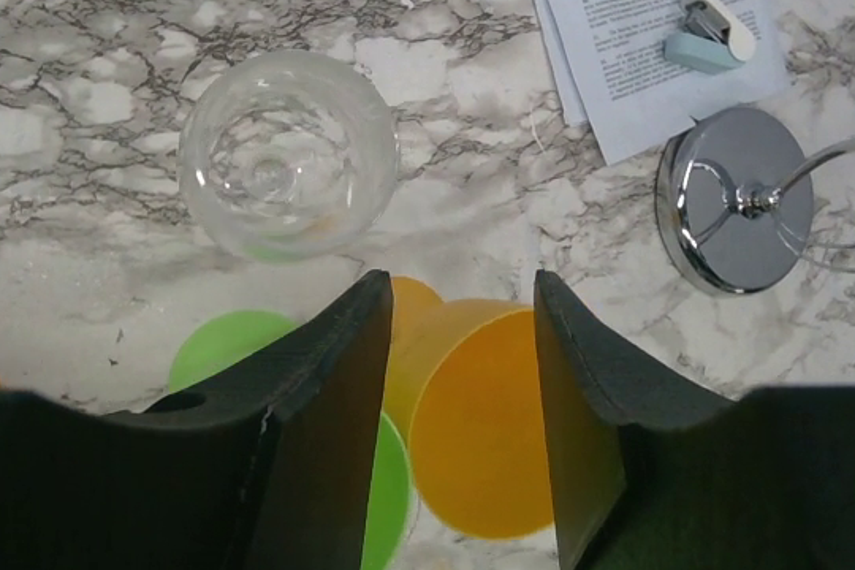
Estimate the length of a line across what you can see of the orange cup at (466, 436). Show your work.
Actual span ≈ 8.1 cm
Edge pixels: (453, 302), (476, 535)
Apparent span = √((476 − 453)² + (535 − 302)²) = 234 px
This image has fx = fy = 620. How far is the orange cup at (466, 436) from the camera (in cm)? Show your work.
Distance = focal length × actual span ÷ apparent span = 620 × 8.1 ÷ 234 = 21.5 cm
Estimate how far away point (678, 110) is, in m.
0.454
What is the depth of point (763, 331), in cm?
49.6
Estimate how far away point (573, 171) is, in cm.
42.3
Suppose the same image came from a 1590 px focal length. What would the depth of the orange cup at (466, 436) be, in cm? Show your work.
Distance = focal length × actual span ÷ apparent span = 1590 × 8.1 ÷ 234 = 55.0 cm
